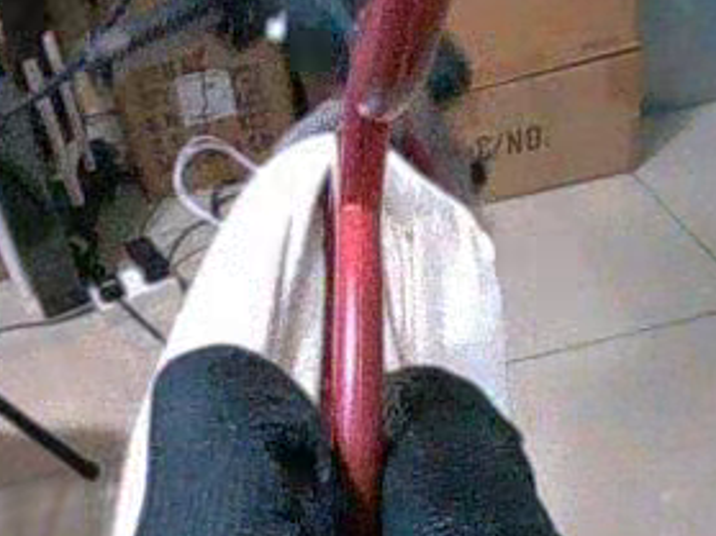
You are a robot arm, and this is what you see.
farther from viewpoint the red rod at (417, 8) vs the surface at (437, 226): The surface at (437, 226)
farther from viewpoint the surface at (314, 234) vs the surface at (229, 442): The surface at (314, 234)
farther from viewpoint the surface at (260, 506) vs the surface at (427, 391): The surface at (427, 391)
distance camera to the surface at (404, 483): 3 inches
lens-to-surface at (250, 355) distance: 4 inches
